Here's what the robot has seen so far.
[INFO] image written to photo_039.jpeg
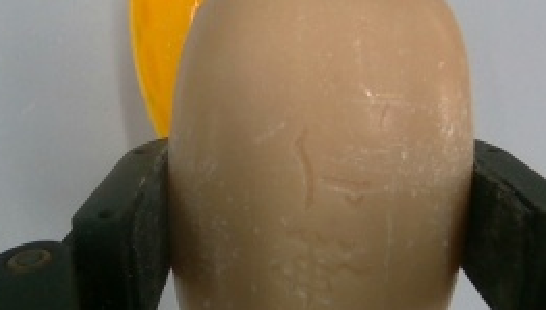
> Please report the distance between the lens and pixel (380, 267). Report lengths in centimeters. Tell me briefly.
Measured from the camera, pixel (380, 267) is 7 cm away.
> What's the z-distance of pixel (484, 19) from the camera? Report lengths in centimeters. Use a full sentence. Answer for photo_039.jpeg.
As far as I can tell, pixel (484, 19) is 21 cm from the camera.
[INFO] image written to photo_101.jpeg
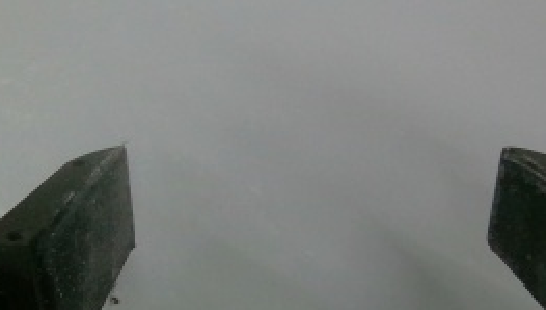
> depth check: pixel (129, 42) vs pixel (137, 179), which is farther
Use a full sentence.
Of pixel (129, 42) and pixel (137, 179), the one sitting further away is pixel (129, 42).
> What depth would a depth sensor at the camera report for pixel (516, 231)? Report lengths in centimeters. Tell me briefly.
The image puts pixel (516, 231) at a depth of 9 cm.
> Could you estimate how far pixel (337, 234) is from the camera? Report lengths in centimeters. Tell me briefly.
The depth of pixel (337, 234) is 12 cm.
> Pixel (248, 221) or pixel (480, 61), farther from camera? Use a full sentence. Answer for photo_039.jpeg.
Between pixel (248, 221) and pixel (480, 61), the greater distance from the camera belongs to pixel (480, 61).
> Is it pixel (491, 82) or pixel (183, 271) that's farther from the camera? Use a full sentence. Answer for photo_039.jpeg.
In terms of distance to the camera, between pixel (491, 82) and pixel (183, 271) the larger belongs to pixel (491, 82).
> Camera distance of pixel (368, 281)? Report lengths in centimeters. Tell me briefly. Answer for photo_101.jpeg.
The camera sees pixel (368, 281) at a depth of 11 cm.
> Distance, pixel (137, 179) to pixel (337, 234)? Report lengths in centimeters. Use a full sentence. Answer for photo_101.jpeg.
In the real scene, pixel (137, 179) and pixel (337, 234) are separated by 6 cm, point to point.
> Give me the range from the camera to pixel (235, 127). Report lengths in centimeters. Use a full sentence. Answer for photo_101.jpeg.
As far as I can tell, pixel (235, 127) is 14 cm from the camera.
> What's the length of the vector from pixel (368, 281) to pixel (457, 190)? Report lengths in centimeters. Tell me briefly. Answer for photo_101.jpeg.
From pixel (368, 281) to pixel (457, 190) it is 4 cm.
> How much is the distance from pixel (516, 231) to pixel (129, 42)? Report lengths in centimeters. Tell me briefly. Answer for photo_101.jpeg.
As the crow flies, pixel (516, 231) to pixel (129, 42) is 13 cm.
